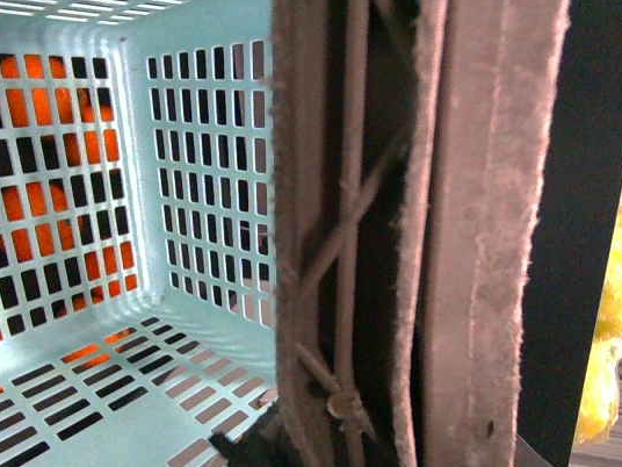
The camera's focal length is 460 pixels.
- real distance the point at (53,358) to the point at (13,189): 11.8 cm
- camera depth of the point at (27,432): 25.8 cm
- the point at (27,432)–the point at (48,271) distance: 10.8 cm
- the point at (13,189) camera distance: 29.6 cm
